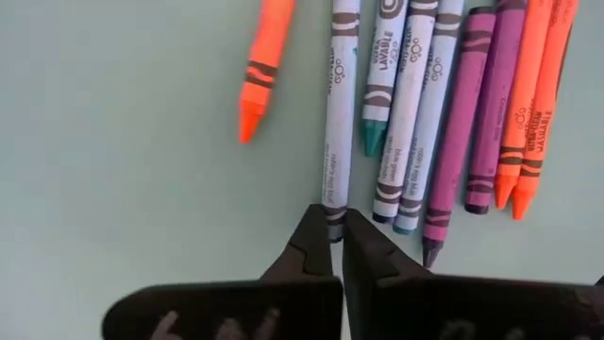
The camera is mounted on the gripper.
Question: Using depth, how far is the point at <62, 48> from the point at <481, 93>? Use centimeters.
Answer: 13

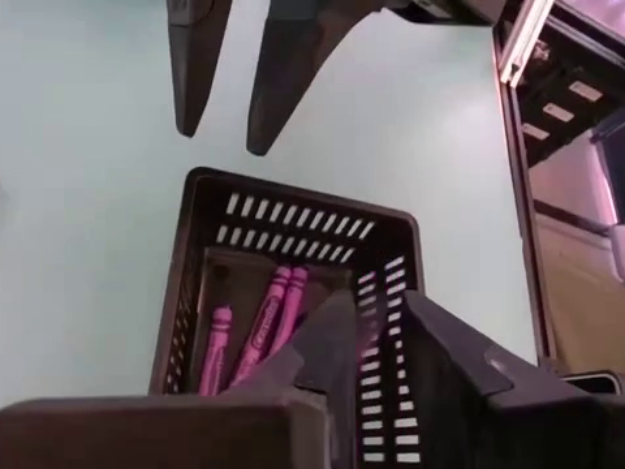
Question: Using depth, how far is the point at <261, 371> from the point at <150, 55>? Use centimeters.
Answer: 25

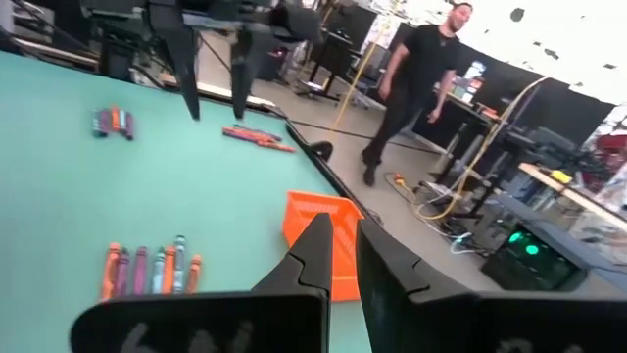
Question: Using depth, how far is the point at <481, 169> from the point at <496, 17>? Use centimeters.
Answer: 204

